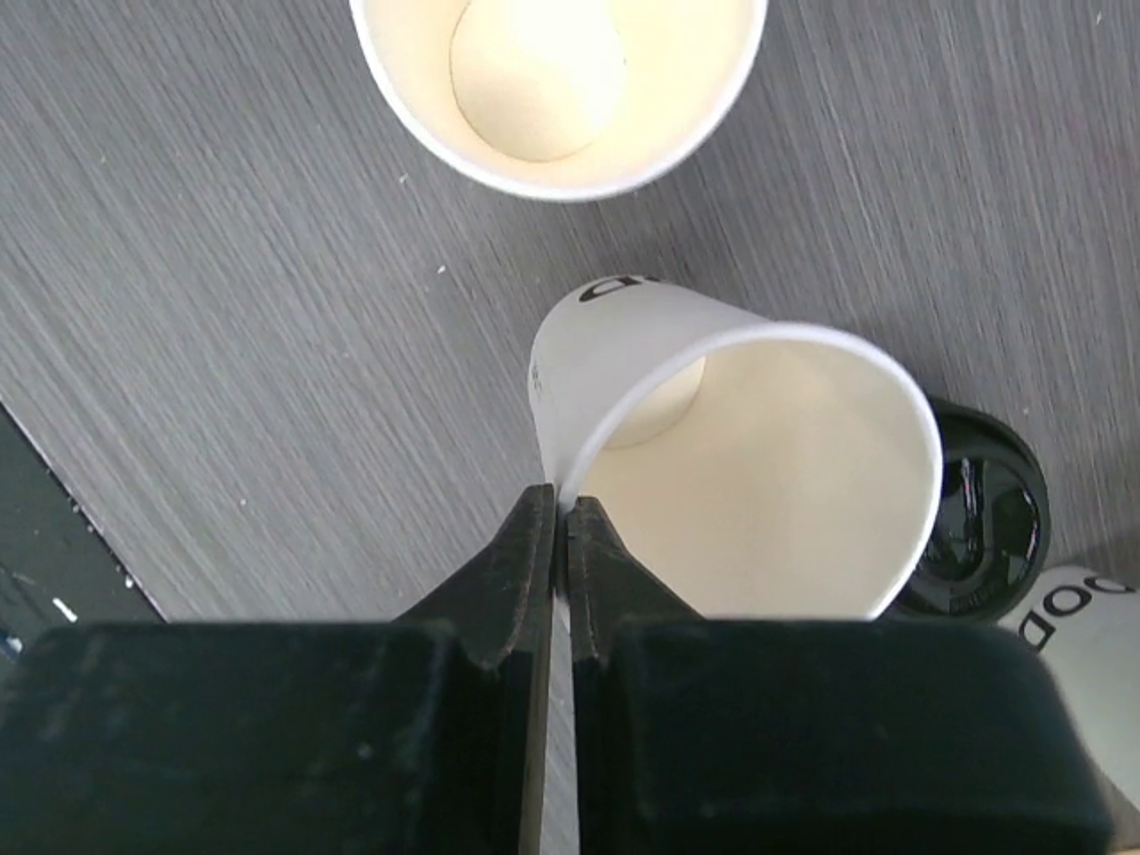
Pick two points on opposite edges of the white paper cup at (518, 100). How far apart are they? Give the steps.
Actual size ≈ 7.4 cm
Edge pixels: (387, 100), (734, 100)
Size in the image = 734 - 387 = 347 px
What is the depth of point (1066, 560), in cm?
33.2
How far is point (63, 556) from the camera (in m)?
0.28
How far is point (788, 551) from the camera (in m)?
0.18
